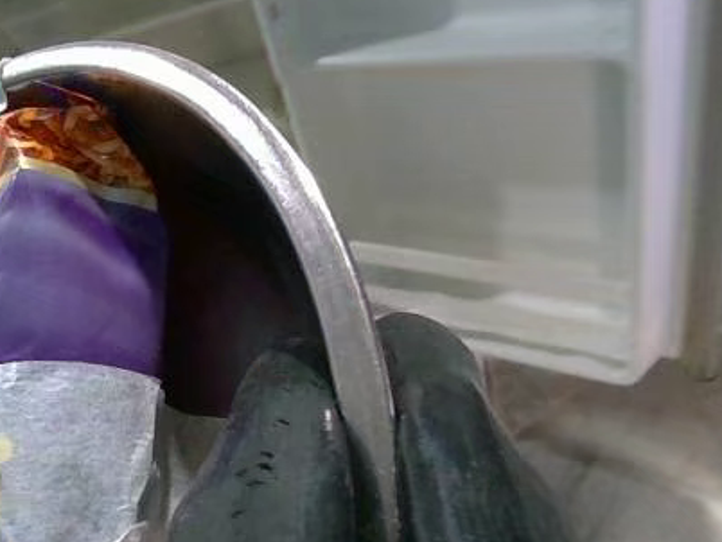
The camera is separated from pixel (446, 31) by 26.2 inches.
Between pixel (706, 456) and the purple snack packet at pixel (20, 318), the lens is nearest to the purple snack packet at pixel (20, 318).
In this image, the depth of pixel (193, 402) is roughly 4.9 inches.
The image puts pixel (297, 228) at a depth of 3.4 inches.
The camera is separated from pixel (250, 130) by 3.9 inches.
From the viewpoint of this photo, pixel (272, 209) is 3.8 inches away.
Pixel (124, 341) is at a depth of 4.1 inches.
Going straight from the purple snack packet at pixel (20, 318) to pixel (297, 228) covers 1.8 inches.
